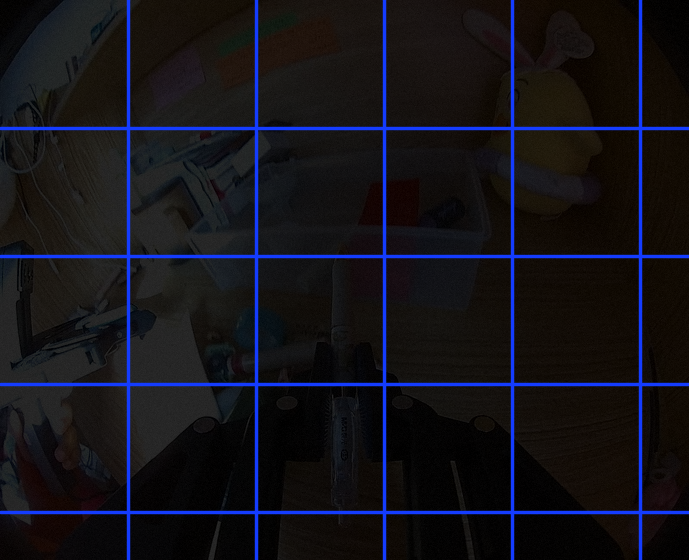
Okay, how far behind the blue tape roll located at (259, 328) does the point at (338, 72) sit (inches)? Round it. 4 inches farther.
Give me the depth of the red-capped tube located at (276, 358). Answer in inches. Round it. It's roughly 7 inches from the lens.
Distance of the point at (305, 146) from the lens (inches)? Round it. About 15 inches from the camera.
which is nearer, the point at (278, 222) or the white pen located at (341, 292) The white pen located at (341, 292) is closer to the camera.
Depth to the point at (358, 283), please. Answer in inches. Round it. Roughly 8 inches.
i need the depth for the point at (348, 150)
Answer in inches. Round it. Around 15 inches.
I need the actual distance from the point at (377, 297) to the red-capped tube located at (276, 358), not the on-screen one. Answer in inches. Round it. Somewhere around 4 inches.
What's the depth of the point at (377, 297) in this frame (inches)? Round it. About 8 inches from the camera.
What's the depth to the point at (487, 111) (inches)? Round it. Its depth is about 11 inches.
